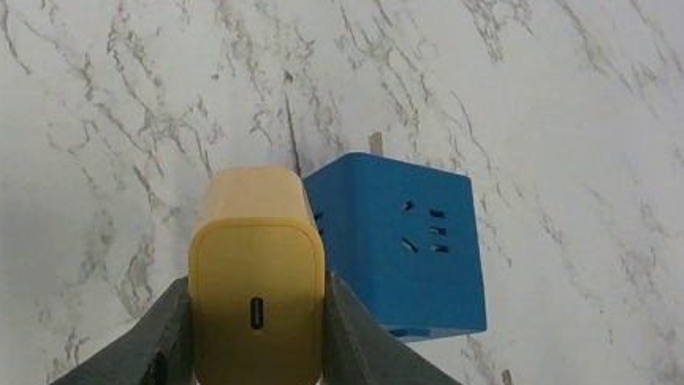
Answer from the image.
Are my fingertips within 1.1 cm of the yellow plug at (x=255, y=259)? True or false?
false
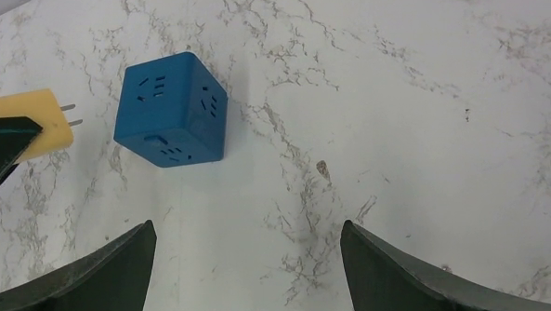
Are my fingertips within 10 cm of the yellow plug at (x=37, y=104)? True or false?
false
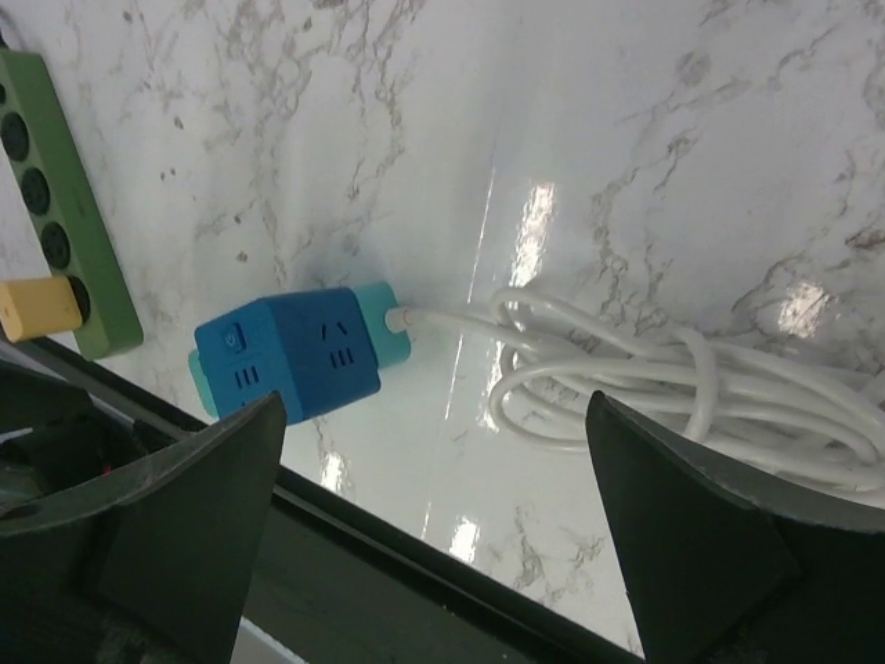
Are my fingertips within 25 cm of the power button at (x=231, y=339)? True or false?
true
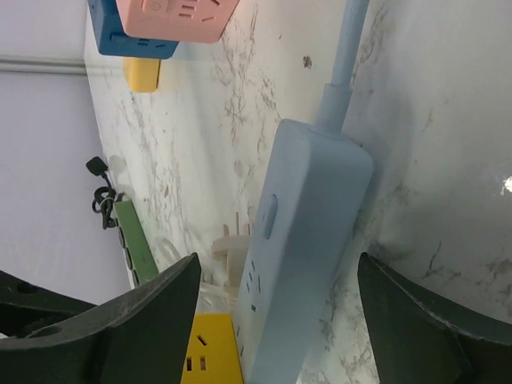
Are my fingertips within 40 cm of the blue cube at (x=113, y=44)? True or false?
true
